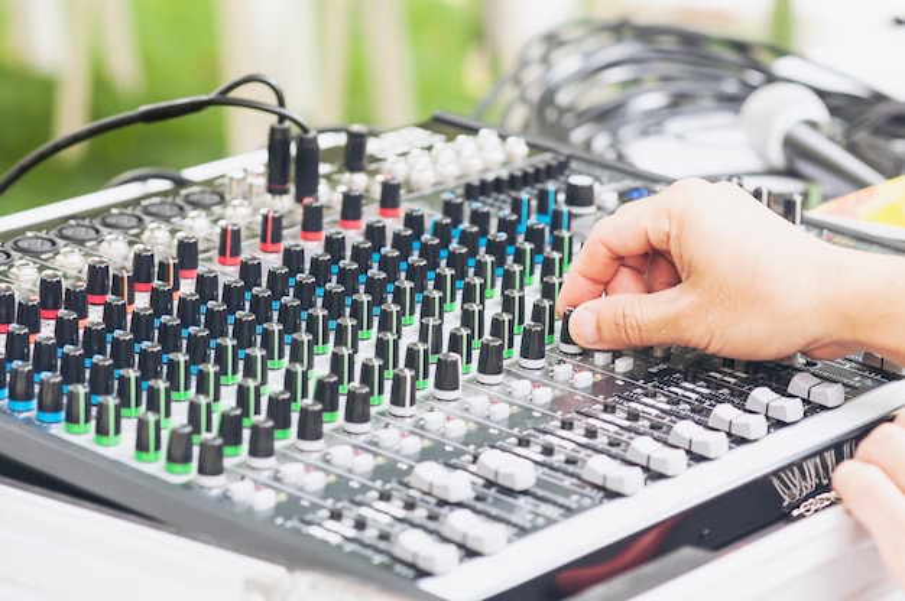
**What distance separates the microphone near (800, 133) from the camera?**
It's about 1.647 metres away.

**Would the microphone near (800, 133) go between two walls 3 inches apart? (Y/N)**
Y

